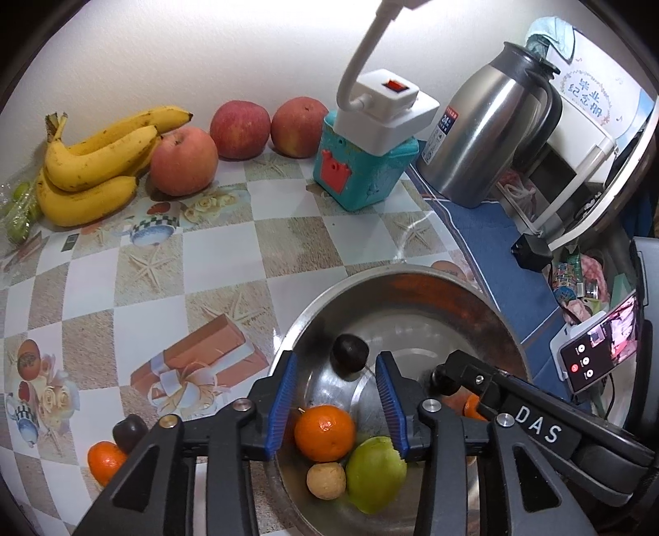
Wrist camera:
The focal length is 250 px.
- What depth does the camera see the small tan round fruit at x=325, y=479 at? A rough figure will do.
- 11 cm
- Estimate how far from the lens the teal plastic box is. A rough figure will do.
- 21 cm
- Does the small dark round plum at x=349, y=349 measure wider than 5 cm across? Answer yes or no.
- No
